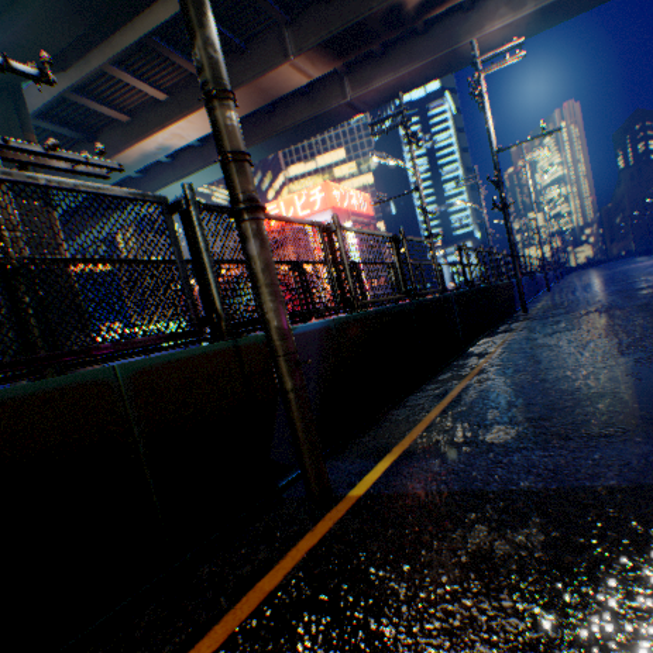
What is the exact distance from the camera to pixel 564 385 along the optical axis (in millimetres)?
4886

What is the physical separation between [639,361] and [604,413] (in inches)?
80.1

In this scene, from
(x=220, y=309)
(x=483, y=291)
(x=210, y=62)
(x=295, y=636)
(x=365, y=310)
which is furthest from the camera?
(x=483, y=291)

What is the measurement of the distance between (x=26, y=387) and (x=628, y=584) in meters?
2.98

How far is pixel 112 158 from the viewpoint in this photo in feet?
86.7

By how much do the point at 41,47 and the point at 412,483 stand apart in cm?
2034

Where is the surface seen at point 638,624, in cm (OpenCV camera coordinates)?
(112, 107, 143)

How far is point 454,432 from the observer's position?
422 centimetres

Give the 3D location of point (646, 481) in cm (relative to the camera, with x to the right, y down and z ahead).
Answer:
(185, 90, 237)

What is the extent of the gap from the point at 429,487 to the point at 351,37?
2112 cm

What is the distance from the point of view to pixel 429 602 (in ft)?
6.11

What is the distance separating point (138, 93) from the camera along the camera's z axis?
23.9 meters

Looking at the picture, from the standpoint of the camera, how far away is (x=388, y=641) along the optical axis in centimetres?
170

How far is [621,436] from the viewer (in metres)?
3.09

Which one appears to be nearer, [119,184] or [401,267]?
[401,267]

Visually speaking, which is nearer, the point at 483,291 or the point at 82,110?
the point at 483,291

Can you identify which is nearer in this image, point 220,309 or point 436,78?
point 220,309

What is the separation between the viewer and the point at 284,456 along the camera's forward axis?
4070mm

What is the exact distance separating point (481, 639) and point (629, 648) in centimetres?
50

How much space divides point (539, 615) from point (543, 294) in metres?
30.3

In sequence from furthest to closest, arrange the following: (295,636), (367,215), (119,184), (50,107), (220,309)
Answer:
(367,215) → (119,184) → (50,107) → (220,309) → (295,636)

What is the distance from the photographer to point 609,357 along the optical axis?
5.72 meters

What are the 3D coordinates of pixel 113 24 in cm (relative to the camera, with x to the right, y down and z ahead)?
(-738, -1054, 1780)
